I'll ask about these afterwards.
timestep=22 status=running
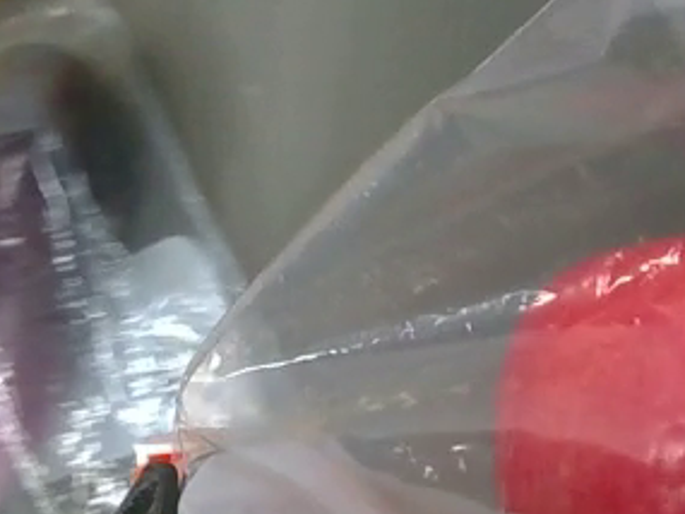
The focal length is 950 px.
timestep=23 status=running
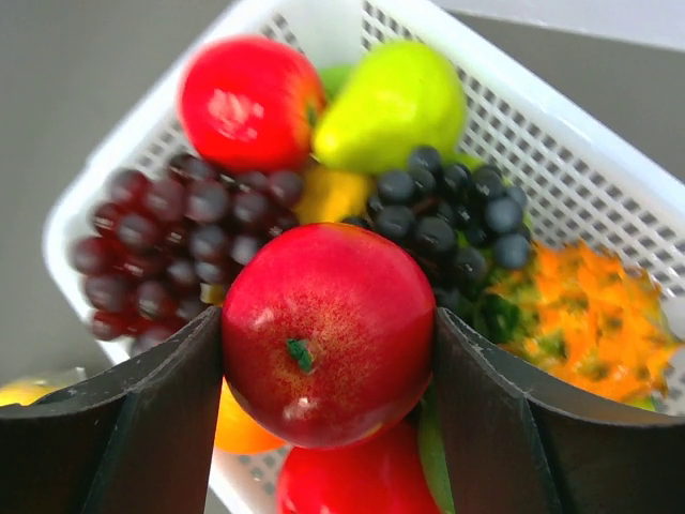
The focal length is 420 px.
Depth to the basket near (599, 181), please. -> 219 mm.
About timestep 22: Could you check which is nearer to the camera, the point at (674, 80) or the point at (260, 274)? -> The point at (674, 80) is the nearer one.
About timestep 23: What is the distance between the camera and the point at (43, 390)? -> The depth is 300 mm.
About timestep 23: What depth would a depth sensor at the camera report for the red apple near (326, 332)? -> I'd say 112 mm.
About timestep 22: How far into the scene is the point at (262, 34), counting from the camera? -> 235 mm or so.
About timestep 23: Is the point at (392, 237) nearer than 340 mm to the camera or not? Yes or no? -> yes
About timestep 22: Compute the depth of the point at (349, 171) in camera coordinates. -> 225 mm, roughly.
